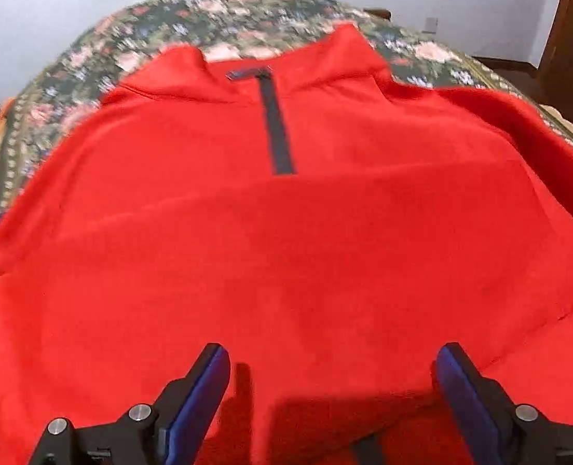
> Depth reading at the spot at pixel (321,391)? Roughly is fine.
12 cm.
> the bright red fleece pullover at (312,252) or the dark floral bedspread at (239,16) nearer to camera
The nearer one is the bright red fleece pullover.
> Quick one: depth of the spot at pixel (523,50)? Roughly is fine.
Around 139 cm.
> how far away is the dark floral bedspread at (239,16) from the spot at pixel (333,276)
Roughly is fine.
That's roughly 50 cm.
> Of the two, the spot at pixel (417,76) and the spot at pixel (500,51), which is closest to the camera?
The spot at pixel (417,76) is closer.
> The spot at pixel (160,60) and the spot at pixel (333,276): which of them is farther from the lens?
It would be the spot at pixel (160,60).
